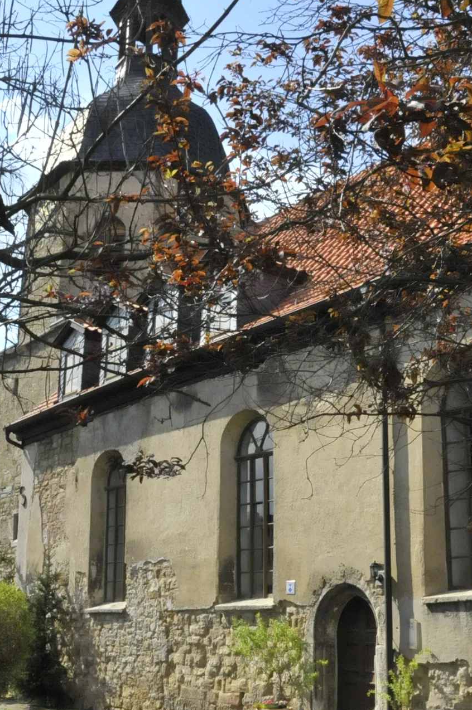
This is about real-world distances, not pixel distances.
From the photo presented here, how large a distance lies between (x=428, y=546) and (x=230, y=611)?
12.9ft

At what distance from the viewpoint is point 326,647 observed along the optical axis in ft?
41.1

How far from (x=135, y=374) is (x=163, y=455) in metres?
4.58

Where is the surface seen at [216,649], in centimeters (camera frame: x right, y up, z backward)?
(-29, -427, -1432)

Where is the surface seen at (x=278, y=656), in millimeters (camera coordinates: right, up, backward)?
(552, -3933, -12834)

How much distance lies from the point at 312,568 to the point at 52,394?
394 inches

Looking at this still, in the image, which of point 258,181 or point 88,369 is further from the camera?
point 88,369

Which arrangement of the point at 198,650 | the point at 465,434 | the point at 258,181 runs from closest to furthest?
the point at 258,181
the point at 465,434
the point at 198,650

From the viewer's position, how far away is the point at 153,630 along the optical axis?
51.7ft

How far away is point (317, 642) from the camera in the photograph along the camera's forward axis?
12.5 metres

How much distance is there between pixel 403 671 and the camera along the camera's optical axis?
1100cm

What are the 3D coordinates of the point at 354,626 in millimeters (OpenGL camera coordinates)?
(1504, -3470, -12573)

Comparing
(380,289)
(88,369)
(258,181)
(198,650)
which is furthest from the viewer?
(88,369)

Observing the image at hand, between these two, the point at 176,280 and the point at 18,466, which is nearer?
the point at 176,280

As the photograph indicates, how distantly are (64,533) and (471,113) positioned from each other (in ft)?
52.1

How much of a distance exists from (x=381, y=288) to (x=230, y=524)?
10178 millimetres

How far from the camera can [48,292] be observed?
22.6ft

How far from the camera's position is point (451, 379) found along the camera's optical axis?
5.93 m

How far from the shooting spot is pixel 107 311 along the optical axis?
21.9 ft

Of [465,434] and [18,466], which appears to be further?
[18,466]

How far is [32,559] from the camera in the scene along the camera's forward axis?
19812 millimetres

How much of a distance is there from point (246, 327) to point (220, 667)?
935 centimetres

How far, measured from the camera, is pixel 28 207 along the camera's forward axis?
623 centimetres
